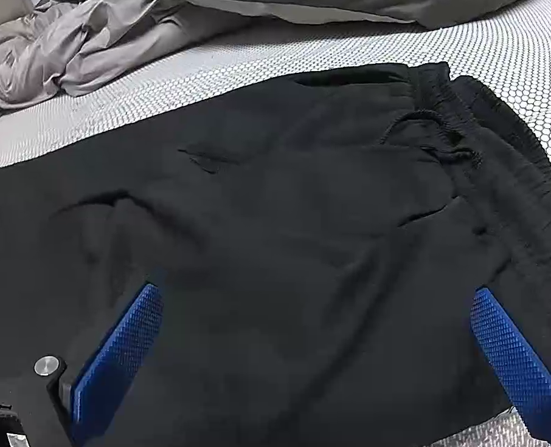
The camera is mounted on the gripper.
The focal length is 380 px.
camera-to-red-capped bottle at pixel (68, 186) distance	no red-capped bottle visible
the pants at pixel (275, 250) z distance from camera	0.198 m
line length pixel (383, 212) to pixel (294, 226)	0.049 m
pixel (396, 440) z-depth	0.129 m
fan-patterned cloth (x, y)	can't see any fan-patterned cloth
